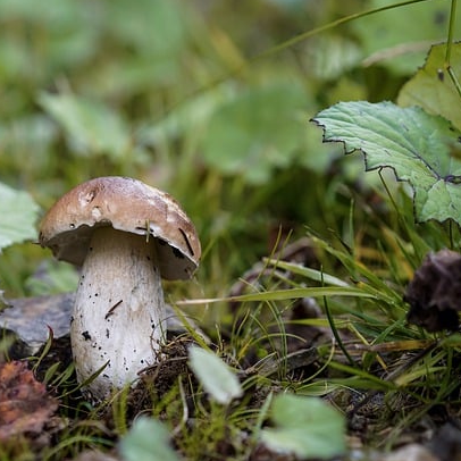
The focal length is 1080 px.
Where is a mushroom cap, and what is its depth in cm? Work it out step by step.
Pixel: (122, 217)
Edges: (49, 210), (197, 235)
Apparent size = √((197 - 49)² + (235 - 210)²) = 150 px
Actual size ≈ 7.9 cm
Distance from the camera = focal length · actual size / apparent size = 1080 · 7.9 / 150 = 56.9 cm
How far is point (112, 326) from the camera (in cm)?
58.7
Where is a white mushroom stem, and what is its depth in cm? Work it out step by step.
Pixel: (117, 311)
Edges: (103, 397), (124, 232)
Apparent size = √((124 - 103)² + (397 - 232)²) = 166 px
Actual size ≈ 9.2 cm
Distance from the camera = focal length · actual size / apparent size = 1080 · 9.2 / 166 = 59.9 cm
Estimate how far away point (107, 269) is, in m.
0.591
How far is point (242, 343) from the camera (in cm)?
62.2
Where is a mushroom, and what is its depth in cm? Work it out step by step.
Pixel: (118, 273)
Edges: (105, 397), (123, 177)
Apparent size = √((123 - 105)² + (397 - 177)²) = 221 px
Actual size ≈ 12.1 cm
Distance from the camera = focal length · actual size / apparent size = 1080 · 12.1 / 221 = 59.1 cm
